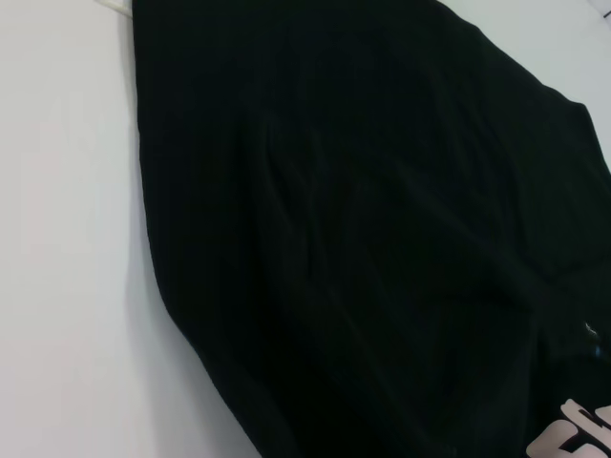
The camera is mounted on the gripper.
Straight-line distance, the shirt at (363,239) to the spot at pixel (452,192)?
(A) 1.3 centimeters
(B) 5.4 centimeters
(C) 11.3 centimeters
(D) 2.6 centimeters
(C) 11.3 centimeters
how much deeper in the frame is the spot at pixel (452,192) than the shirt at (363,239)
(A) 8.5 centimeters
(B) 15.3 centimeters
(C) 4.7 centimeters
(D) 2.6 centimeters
(A) 8.5 centimeters
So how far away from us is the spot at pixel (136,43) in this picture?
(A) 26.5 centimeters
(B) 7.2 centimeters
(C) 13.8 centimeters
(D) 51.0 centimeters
(A) 26.5 centimeters
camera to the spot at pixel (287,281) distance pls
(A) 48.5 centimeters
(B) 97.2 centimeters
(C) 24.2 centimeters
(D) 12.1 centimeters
(C) 24.2 centimeters
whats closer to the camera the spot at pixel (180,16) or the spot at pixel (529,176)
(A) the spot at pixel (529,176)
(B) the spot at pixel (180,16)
(B) the spot at pixel (180,16)
